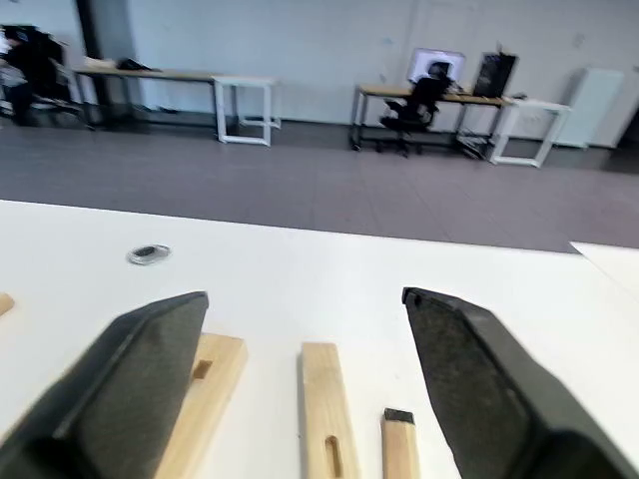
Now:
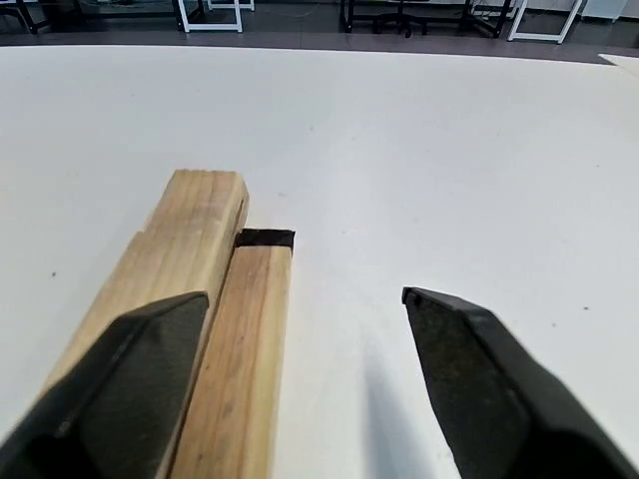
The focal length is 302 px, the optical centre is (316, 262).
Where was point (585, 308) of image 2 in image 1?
hidden
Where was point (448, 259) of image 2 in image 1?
hidden
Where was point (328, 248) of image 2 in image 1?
hidden
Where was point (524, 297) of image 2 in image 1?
hidden
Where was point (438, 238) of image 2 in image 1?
hidden
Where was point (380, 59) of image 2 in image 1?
[428, 249]
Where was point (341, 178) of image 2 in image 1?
hidden
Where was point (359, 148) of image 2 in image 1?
hidden
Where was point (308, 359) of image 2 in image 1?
out of view
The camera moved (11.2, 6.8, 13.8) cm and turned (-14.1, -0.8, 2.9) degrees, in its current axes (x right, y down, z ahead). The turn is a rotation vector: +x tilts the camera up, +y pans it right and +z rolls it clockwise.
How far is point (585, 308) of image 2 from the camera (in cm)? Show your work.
In image 1: hidden, so can't triangulate
Depth ~ 13.7 cm
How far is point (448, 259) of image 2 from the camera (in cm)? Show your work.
In image 1: hidden, so can't triangulate
Depth ~ 14.9 cm
